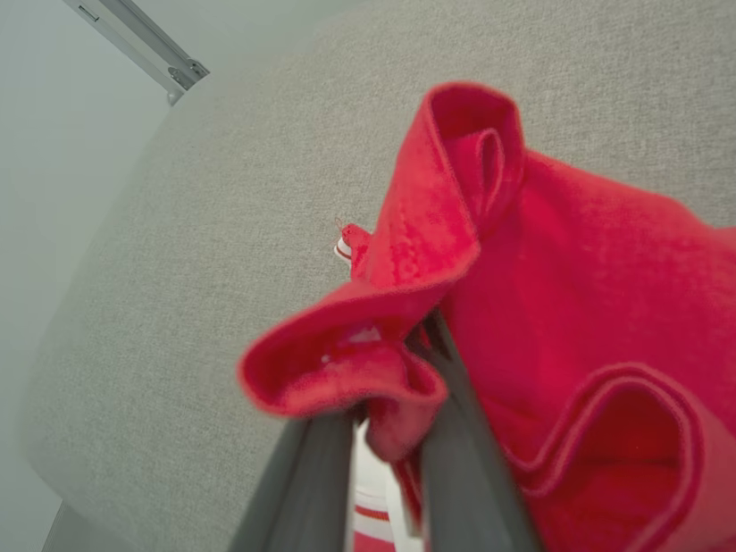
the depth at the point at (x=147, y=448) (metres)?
0.298 m
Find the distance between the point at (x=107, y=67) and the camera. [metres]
0.850 m
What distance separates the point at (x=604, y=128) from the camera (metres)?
0.196 m
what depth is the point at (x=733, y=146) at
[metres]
0.163 m
